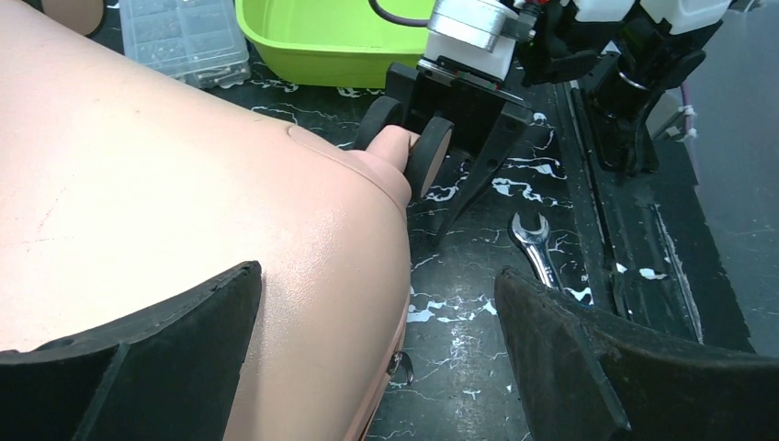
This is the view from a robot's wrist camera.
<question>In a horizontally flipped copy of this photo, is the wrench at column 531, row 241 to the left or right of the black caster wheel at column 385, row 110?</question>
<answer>left</answer>
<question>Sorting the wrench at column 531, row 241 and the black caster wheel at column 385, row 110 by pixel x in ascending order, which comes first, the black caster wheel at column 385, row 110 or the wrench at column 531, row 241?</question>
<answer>the black caster wheel</answer>
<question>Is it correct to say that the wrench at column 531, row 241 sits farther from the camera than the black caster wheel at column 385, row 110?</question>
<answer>yes</answer>
